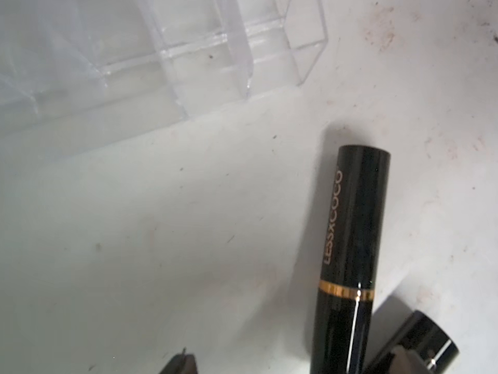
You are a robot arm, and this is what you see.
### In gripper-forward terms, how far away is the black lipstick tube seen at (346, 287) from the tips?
2.7 centimetres.

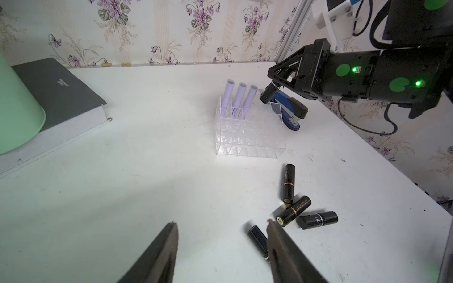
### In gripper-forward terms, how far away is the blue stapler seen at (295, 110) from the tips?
35.2 centimetres.

